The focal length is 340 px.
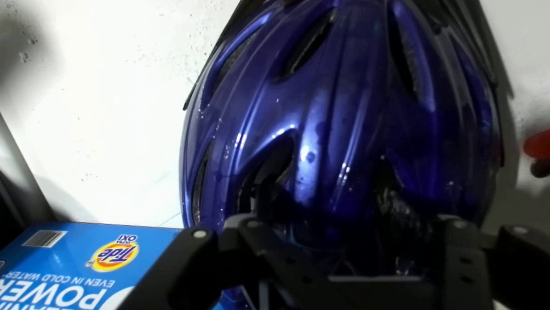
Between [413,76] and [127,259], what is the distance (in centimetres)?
32.7

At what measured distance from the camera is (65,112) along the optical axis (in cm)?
33.4

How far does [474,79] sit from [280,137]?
0.098m

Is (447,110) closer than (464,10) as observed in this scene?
Yes

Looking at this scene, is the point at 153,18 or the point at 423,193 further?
the point at 153,18

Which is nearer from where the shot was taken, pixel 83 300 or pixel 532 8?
pixel 532 8

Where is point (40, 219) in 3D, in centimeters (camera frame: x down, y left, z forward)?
(8.2, 29.7, 42.2)

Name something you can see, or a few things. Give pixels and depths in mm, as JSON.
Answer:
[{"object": "helmet", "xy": [341, 103], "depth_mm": 134}]

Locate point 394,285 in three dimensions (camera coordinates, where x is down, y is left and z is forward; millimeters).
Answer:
(36, -33, 94)

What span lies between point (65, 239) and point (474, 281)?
422 millimetres

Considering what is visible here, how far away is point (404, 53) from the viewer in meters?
0.147

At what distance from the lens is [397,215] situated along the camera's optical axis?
0.488 feet

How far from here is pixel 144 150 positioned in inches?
13.44

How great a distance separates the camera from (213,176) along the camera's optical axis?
0.516 feet

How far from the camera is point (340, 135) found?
13.4cm

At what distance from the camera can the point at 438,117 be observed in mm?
143

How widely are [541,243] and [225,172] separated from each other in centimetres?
11.8

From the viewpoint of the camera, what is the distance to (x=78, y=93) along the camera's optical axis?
320 mm
